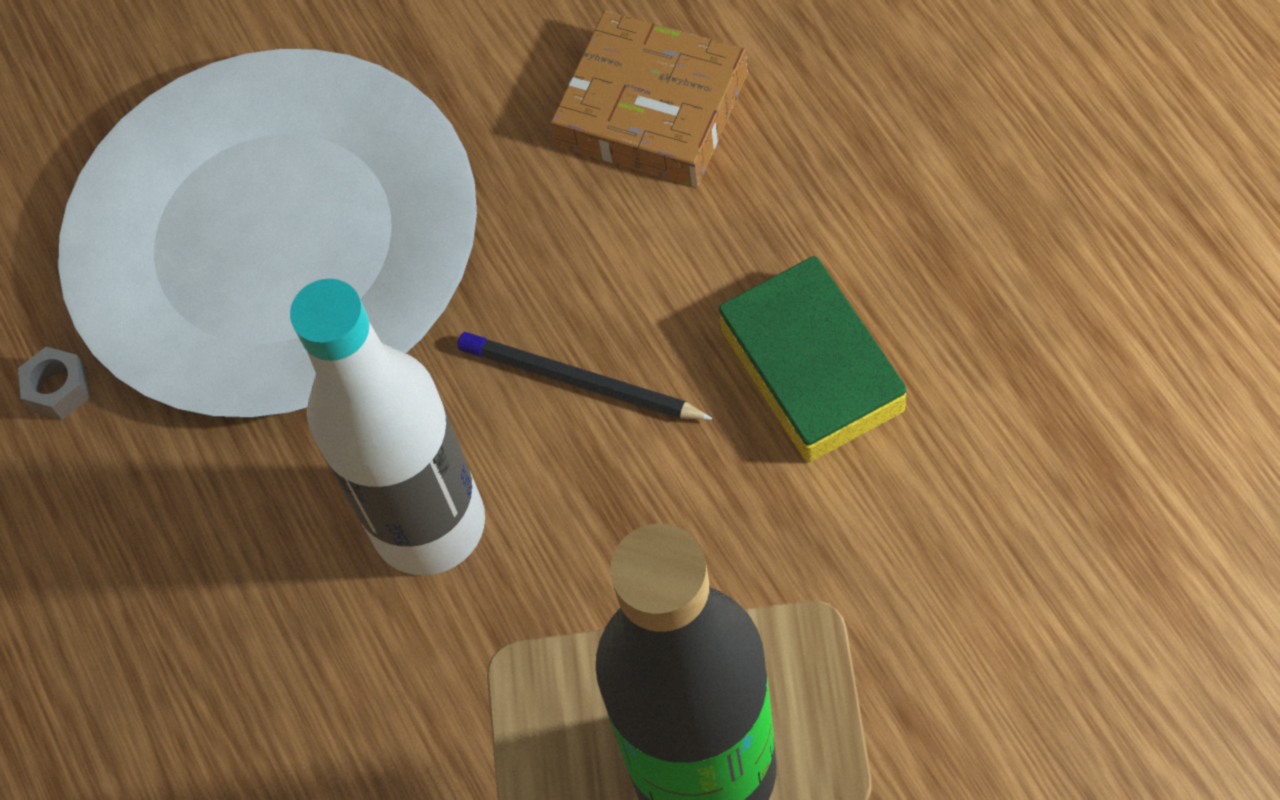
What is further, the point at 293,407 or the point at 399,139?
the point at 399,139

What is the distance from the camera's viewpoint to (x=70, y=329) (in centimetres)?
112.8

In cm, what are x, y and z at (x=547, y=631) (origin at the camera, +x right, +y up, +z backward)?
(-4.6, -11.6, -102.7)

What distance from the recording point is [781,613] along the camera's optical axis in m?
0.875

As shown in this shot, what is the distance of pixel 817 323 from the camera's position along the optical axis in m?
1.057

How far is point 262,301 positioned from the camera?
1120 millimetres

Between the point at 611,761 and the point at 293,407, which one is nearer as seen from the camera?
the point at 611,761

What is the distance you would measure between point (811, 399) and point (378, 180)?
0.284 m

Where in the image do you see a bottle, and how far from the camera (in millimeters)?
(684, 676), 686 millimeters

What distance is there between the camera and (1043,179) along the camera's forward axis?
1.113m

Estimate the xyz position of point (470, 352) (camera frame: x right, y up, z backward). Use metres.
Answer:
(-0.090, 0.025, -1.092)

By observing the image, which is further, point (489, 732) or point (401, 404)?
point (489, 732)

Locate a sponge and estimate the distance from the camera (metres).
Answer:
(812, 358), 1.049 metres

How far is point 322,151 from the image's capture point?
1159 millimetres

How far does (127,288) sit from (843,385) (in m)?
0.396

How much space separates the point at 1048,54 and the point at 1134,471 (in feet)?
0.839

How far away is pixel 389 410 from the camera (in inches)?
35.59

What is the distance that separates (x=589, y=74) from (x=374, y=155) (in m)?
0.129

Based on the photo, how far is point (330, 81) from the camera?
3.830 feet
